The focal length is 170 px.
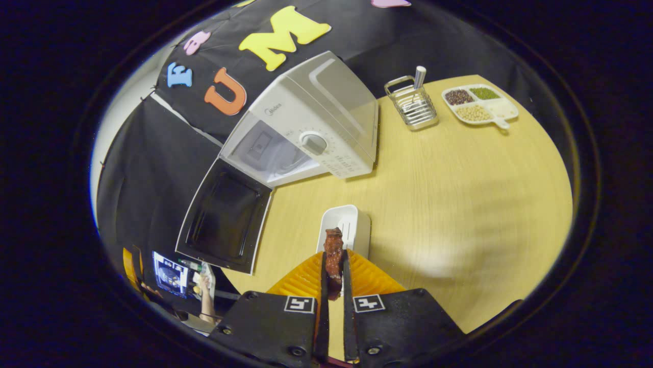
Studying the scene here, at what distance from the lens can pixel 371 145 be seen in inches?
12.30

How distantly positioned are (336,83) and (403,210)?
0.957 ft

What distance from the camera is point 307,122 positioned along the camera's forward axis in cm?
22.2

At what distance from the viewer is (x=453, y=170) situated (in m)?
0.210

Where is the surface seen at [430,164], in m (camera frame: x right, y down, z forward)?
(0.183, -0.044, 0.247)

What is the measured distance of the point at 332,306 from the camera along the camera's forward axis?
20.1 centimetres

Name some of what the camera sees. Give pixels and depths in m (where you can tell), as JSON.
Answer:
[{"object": "wire rack", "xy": [412, 105]}, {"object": "white oblong tray", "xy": [345, 227], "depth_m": 0.273}, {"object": "food", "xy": [333, 255], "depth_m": 0.118}, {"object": "pale wood-grain table", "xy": [459, 194], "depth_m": 0.185}]

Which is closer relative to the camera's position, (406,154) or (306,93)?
(306,93)

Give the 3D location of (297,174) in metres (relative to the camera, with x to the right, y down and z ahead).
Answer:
(-0.084, -0.038, 0.452)

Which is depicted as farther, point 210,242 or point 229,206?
point 229,206

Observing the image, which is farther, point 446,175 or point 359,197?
point 359,197

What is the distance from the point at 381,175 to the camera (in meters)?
0.307

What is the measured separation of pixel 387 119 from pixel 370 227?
0.319 m

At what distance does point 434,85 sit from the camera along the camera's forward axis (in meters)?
0.326

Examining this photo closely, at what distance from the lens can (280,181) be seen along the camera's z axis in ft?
1.673

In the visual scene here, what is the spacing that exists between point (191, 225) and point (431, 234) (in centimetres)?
53.3

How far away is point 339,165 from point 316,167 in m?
0.110

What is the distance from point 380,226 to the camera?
251 millimetres
